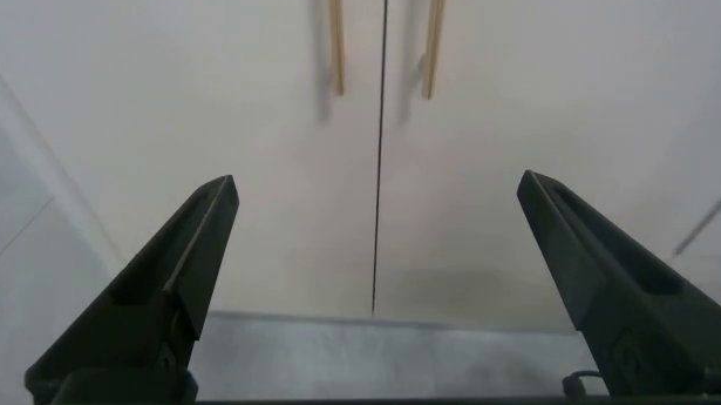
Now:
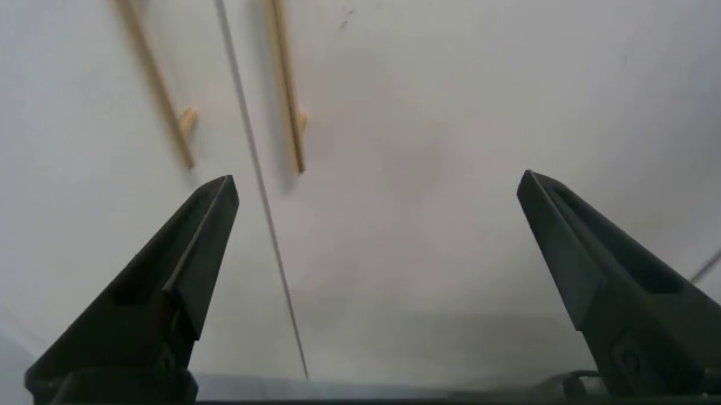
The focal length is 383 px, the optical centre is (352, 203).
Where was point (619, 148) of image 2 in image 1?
[668, 71]
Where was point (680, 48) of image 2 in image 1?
out of view
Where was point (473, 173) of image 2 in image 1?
[555, 93]
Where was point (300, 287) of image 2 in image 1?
[392, 207]
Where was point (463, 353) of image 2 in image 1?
[514, 277]
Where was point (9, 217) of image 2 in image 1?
[164, 141]
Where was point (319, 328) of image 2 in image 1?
[396, 251]
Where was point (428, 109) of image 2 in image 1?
[532, 38]
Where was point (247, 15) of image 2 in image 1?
out of view
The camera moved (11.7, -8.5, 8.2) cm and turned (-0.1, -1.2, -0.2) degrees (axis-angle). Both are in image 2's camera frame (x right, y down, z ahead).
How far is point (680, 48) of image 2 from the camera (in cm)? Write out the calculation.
In image 1: out of view, so can't triangulate
Depth by eye: about 21.4 cm
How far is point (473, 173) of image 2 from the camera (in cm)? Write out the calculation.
In image 1: (555, 93)
Lens distortion: small
With the camera's turn undone = (555, 93) rotated by (0.1, 1.2, 0.2) degrees = (566, 92)
Parallax in x = 566 - 473 = 93 px
Pixels from centre = 566 - 352 = 214 px
Depth = (focal length * move right - pixels from centre * move ahead) / parallax = (383 * 11.7 - 214 * 8.2) / 93 = (4481.1 - 1754.8) / 93 = 2726.3 / 93 = 29.3 cm
